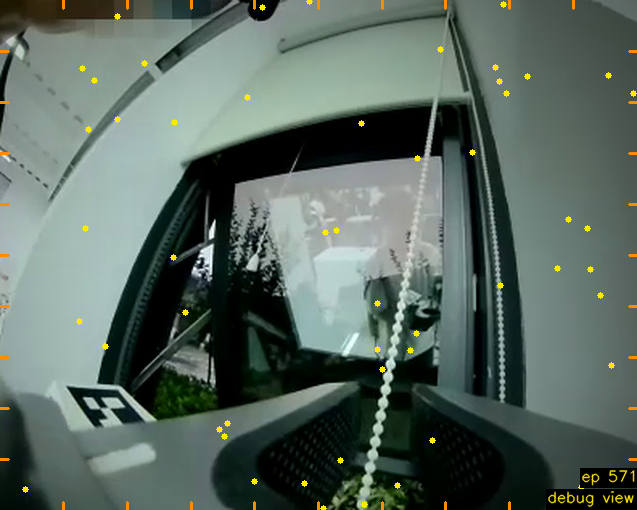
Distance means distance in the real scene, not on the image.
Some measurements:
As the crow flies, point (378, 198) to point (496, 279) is 376 mm.
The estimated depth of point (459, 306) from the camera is 235 mm.
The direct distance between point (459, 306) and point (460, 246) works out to 79 mm.
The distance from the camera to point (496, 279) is 196 mm.
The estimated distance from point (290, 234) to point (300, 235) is 31 mm.
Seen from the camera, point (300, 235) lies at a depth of 624 mm.
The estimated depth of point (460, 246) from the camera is 266 mm.
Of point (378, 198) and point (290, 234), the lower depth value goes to point (378, 198).
